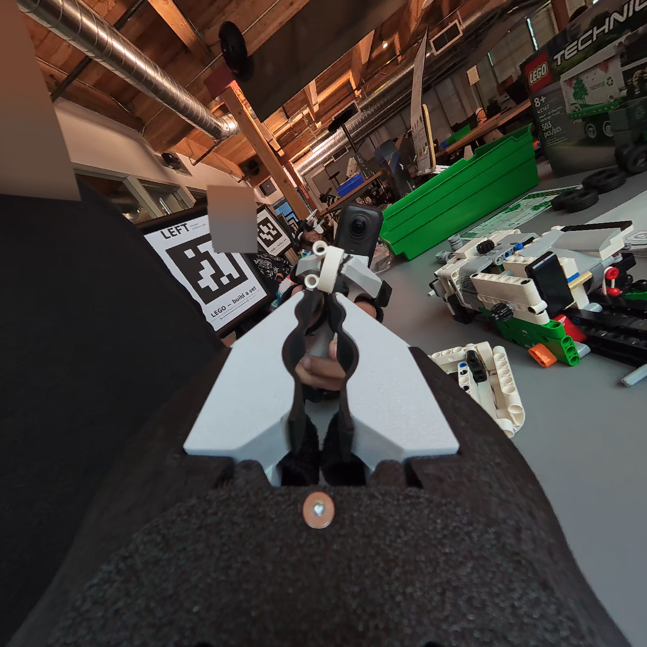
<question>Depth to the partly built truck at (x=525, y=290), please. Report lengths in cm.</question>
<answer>16.9 cm</answer>
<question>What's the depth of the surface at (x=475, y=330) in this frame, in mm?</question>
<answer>262 mm</answer>
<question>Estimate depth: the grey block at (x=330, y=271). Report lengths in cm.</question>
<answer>14.4 cm</answer>
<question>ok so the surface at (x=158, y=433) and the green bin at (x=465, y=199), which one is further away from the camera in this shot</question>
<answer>the green bin at (x=465, y=199)</answer>
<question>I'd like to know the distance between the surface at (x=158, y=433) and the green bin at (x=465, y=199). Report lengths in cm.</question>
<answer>60.2 cm</answer>
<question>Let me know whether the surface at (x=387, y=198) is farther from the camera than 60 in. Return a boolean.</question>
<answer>true</answer>
